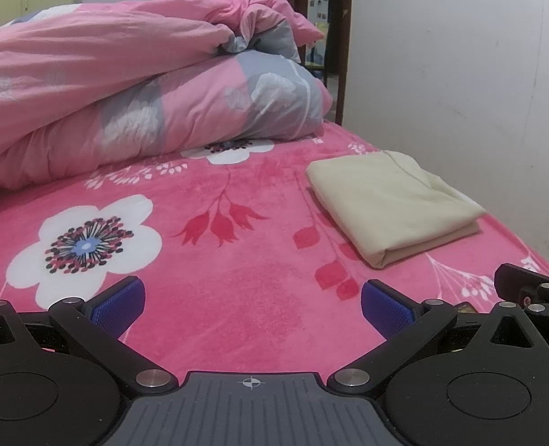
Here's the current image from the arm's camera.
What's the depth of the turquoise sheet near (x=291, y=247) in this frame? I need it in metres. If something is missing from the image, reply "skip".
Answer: skip
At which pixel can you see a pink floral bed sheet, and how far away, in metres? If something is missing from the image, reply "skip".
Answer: (x=242, y=256), 0.447 metres
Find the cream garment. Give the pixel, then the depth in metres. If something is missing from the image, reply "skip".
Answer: (x=395, y=203), 0.486 metres
